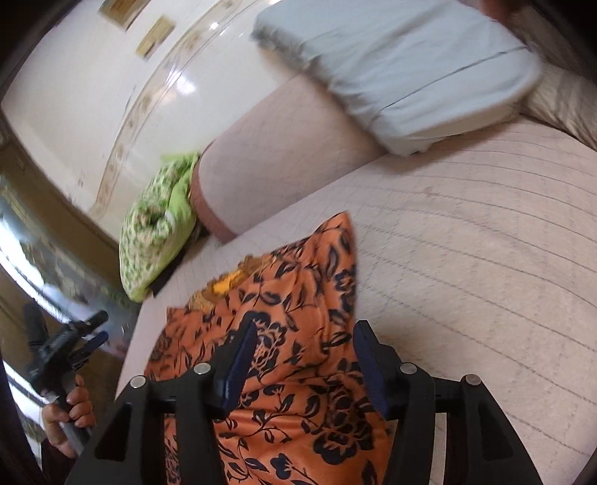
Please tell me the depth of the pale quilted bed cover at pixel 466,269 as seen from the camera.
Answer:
Approximately 6.5 in
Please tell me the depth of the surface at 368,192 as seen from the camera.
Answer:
Approximately 12.7 in
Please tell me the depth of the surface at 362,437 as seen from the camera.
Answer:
Approximately 5.2 in
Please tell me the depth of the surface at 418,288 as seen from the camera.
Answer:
Approximately 7.4 in
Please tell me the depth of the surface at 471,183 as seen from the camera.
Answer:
Approximately 7.9 in
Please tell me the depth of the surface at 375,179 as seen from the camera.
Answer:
Approximately 13.1 in
